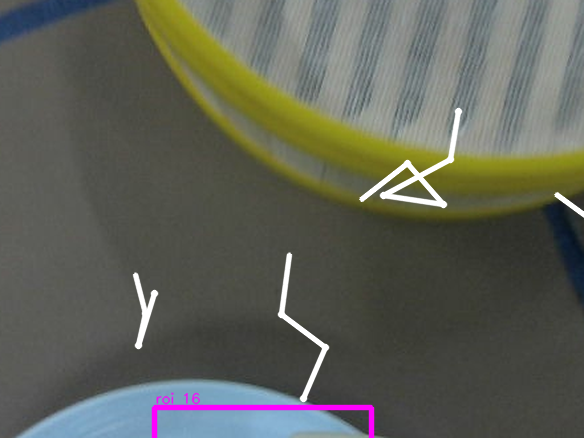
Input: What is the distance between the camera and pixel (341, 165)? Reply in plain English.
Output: The camera is 7.0 inches from pixel (341, 165).
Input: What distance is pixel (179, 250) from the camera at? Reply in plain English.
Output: Pixel (179, 250) sits about 8.8 inches away.
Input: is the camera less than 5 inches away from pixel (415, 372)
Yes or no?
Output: no
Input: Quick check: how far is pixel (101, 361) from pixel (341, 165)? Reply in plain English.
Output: I get 4.4 inches.
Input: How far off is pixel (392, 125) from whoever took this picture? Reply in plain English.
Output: About 7.8 inches from the camera.
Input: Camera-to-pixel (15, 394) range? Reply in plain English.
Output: 8.5 inches, roughly.
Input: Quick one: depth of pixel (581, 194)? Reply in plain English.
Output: Its depth is about 8.9 inches.
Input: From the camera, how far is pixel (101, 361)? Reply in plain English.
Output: The camera is 8.6 inches from pixel (101, 361).
